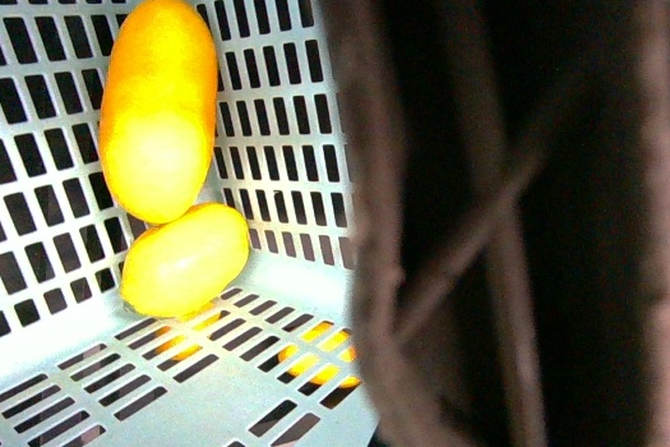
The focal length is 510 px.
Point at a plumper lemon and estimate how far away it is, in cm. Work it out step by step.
Position in the image: (186, 257)
Edge pixels: (131, 307), (239, 213)
Apparent size = √((239 - 131)² + (307 - 213)²) = 143 px
Actual size ≈ 8.1 cm
Depth = focal length × actual size / apparent size = 510 × 8.1 / 143 = 28.9 cm
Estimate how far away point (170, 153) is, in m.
0.255
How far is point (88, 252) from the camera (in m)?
0.293
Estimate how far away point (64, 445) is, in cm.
22.8
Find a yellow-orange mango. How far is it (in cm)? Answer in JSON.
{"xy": [157, 101], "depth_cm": 25.1}
